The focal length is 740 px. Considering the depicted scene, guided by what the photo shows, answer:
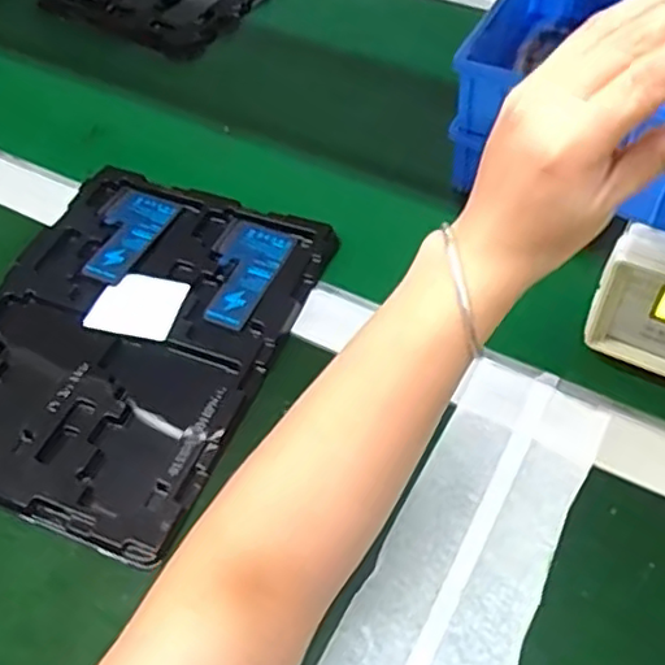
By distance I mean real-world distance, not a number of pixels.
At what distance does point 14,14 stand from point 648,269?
2.548 feet

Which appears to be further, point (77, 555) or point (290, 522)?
point (77, 555)

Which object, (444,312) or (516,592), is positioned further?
(516,592)

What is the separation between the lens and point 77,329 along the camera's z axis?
1.719 feet

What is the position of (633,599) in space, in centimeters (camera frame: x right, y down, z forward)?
(16.2, 14.3, 41.0)

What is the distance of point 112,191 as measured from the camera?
0.61 metres

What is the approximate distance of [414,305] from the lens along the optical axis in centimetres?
33.6

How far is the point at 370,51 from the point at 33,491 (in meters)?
0.54

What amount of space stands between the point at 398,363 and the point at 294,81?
1.631ft

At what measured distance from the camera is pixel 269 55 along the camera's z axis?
0.74 m

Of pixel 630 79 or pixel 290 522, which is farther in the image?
pixel 290 522

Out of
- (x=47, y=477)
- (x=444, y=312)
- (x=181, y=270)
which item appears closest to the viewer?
(x=444, y=312)

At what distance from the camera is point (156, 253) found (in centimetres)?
56.3

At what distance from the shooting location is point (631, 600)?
40.9cm

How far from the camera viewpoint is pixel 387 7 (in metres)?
0.75

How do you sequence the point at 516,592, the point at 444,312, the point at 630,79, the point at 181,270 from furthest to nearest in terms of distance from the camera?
1. the point at 181,270
2. the point at 516,592
3. the point at 444,312
4. the point at 630,79

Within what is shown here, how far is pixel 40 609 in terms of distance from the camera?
416 mm

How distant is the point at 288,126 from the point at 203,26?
0.14 meters

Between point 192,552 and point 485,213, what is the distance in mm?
204

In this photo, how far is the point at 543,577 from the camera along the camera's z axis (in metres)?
0.42

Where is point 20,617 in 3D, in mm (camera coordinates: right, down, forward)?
(-169, 154, 414)

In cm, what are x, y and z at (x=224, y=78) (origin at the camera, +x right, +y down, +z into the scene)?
(-11.1, -25.9, 74.2)

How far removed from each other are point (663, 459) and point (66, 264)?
440 mm
